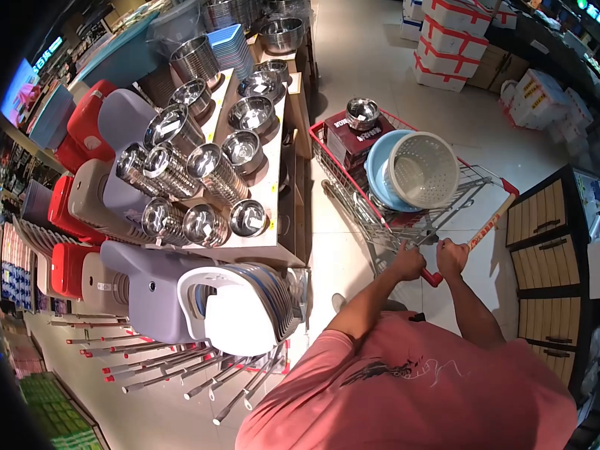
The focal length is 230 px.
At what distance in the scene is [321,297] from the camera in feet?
4.76

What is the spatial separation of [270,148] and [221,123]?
233mm

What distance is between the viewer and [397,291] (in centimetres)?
136.6

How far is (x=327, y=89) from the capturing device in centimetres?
194.8

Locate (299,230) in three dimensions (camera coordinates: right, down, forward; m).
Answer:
(-0.006, 0.033, 1.426)

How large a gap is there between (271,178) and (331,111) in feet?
4.76

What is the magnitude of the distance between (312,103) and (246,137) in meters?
1.34

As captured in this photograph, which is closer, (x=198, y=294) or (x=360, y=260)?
(x=198, y=294)

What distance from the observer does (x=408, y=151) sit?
0.79 m

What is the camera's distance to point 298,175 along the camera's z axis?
154.2 cm

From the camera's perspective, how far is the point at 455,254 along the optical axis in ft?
1.68

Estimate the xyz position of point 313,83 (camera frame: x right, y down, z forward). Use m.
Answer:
(0.079, -1.293, 1.810)

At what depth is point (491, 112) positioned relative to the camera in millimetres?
1615

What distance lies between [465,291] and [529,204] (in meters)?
1.41

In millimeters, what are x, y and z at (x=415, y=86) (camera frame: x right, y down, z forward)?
(1112, -1437, 1810)

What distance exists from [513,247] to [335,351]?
1.80 metres

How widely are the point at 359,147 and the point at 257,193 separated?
0.44 m

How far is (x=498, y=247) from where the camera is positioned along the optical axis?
1308 millimetres

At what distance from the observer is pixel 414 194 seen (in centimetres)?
86.4
